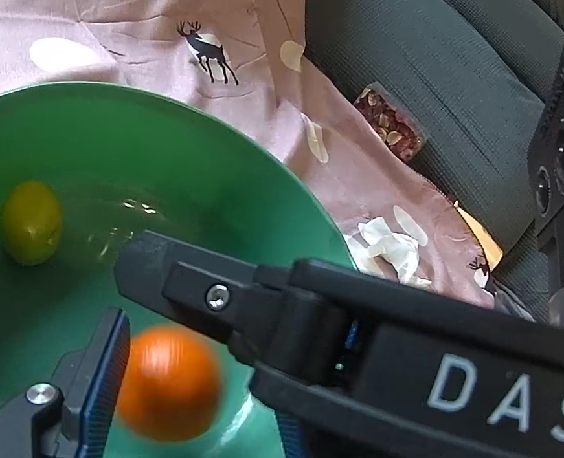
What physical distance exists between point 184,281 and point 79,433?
0.133 ft

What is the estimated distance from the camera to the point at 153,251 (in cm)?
9.6

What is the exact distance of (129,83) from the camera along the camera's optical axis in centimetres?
32.5

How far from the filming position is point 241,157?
225mm

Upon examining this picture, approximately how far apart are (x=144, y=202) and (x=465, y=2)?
2.614ft

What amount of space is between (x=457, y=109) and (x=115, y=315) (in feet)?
2.125

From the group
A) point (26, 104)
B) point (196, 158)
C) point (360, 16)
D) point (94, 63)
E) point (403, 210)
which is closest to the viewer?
point (26, 104)

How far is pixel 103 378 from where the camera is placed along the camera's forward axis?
7.9 cm

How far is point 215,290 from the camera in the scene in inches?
3.22

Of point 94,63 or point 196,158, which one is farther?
point 94,63

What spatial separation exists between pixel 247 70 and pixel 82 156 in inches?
13.50

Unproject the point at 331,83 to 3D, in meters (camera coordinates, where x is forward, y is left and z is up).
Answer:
(0.600, -0.085, 0.227)

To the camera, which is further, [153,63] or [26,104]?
[153,63]

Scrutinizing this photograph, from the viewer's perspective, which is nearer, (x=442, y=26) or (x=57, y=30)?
(x=57, y=30)

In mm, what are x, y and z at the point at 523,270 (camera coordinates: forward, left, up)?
(580, -413, -69)

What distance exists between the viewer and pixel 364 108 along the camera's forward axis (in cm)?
57.9

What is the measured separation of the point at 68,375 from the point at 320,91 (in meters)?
0.579

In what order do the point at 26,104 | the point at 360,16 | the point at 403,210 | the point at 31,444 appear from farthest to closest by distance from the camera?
1. the point at 360,16
2. the point at 403,210
3. the point at 26,104
4. the point at 31,444

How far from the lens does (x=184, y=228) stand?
0.241 metres

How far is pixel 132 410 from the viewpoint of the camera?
0.117 m

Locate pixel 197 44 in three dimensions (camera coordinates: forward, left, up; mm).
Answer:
(433, 94, 222)

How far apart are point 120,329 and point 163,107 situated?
143 mm

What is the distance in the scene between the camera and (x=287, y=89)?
1.779 feet
